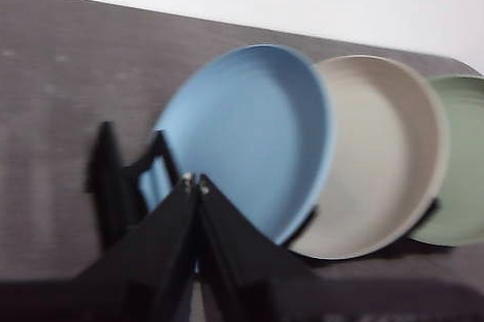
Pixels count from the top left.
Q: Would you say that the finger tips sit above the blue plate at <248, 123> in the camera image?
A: No.
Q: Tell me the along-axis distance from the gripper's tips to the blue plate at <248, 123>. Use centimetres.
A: 27.9 centimetres.
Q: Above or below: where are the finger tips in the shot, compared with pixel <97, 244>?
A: Above.
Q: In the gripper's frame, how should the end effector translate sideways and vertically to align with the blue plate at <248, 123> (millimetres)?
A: Right by 48 millimetres; down by 103 millimetres.
